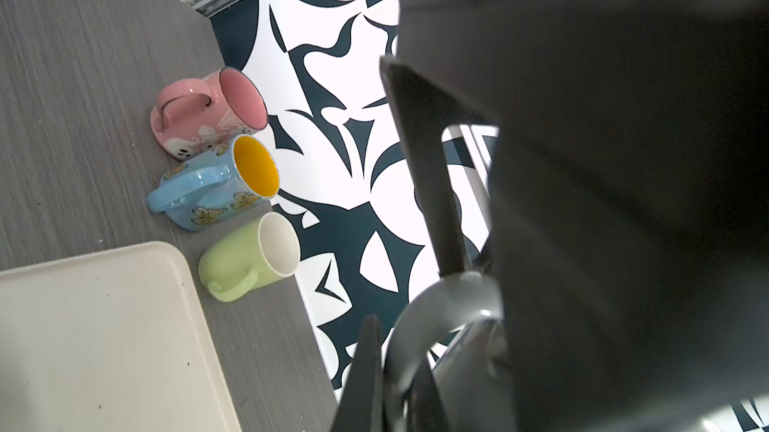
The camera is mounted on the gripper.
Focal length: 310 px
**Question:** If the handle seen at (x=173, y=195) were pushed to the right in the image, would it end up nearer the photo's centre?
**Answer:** Yes

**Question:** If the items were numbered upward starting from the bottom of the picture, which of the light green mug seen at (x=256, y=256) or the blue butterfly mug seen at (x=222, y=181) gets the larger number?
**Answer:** The blue butterfly mug

